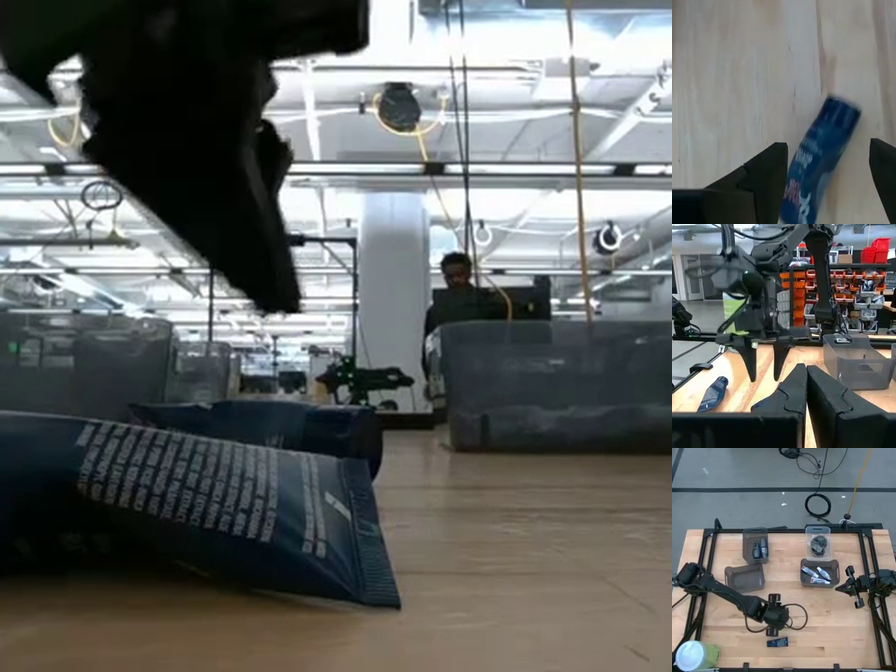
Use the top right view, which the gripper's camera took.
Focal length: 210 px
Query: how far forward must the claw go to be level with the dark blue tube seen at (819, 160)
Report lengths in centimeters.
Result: 2.8
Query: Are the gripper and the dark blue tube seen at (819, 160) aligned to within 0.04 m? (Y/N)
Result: Y
